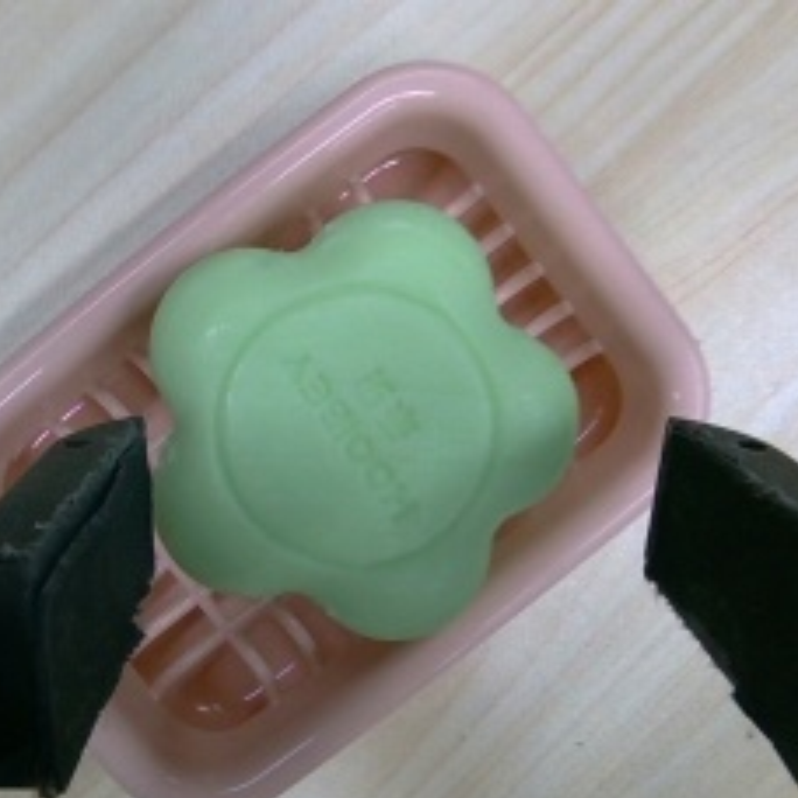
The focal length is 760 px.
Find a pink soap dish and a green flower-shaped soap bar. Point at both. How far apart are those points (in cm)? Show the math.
Pink soap dish: at (257, 687), depth ~ 14.2 cm
Green flower-shaped soap bar: at (376, 411), depth ~ 10.4 cm
Difference in the image plane ~ 5.5 cm
Depth difference = 14.2 - 10.4 = 3.8 cm
Total distance = sqrt(difference in the image plane**2 + depth difference**2) = sqrt(5.5**2 + 3.8**2) = 6.7 cm
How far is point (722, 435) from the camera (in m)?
0.090
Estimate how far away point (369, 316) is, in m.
0.104
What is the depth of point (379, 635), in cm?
11.1
